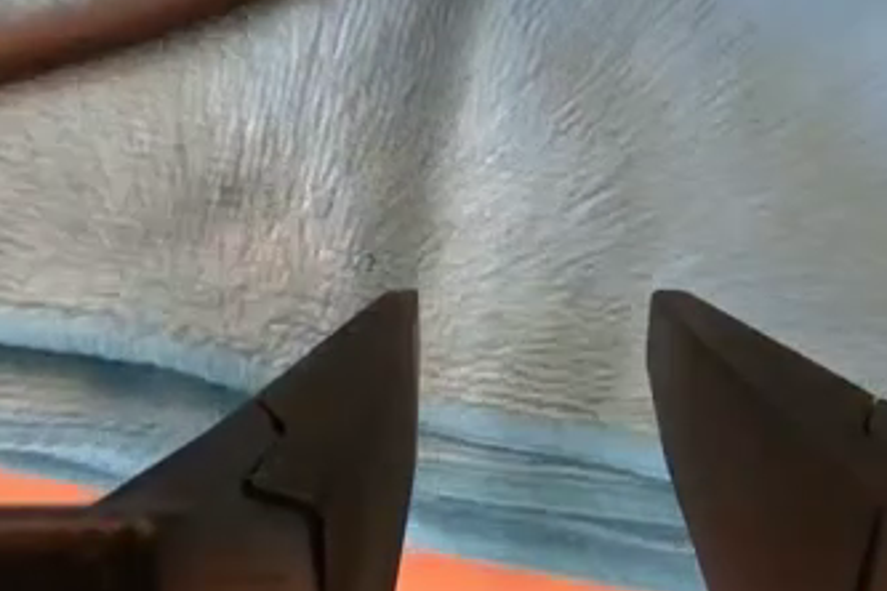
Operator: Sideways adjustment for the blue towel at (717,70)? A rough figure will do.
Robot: 3cm to the right
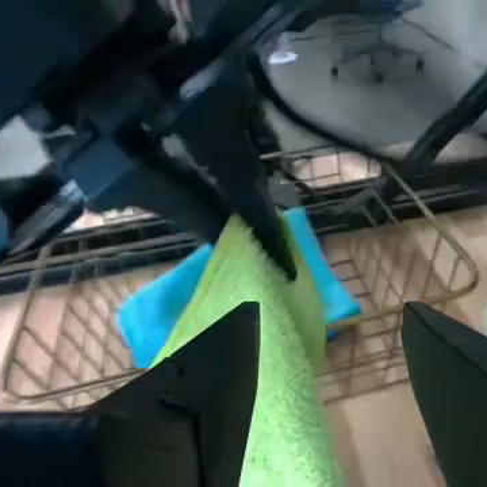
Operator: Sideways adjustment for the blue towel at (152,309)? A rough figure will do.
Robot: 13cm to the left
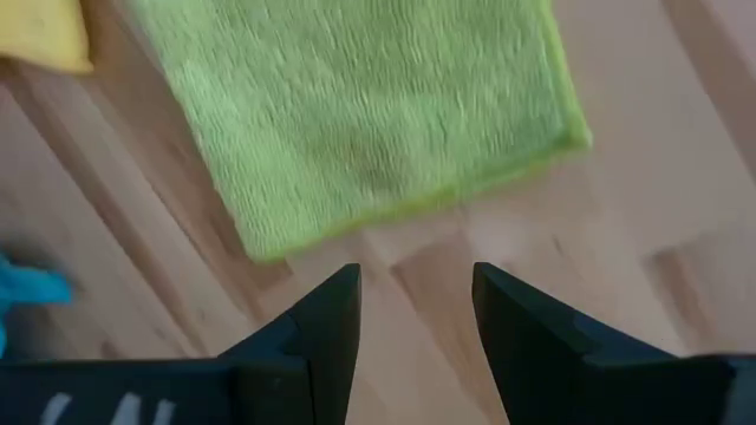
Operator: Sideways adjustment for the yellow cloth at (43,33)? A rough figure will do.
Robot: 17cm to the left
